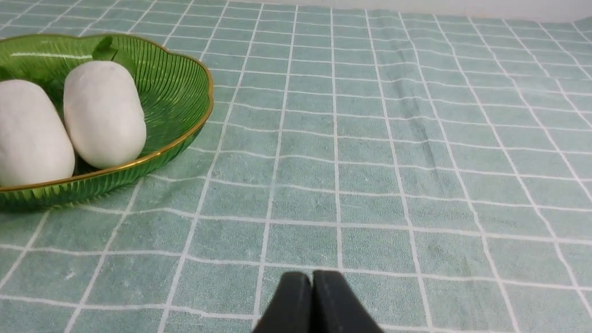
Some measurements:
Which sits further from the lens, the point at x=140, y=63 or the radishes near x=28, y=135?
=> point at x=140, y=63
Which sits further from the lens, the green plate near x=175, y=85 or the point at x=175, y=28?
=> point at x=175, y=28
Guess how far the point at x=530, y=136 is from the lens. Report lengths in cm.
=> 47.5
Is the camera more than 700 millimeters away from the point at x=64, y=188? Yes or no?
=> no
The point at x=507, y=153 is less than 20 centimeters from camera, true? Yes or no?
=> no
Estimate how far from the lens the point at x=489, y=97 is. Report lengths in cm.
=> 54.0
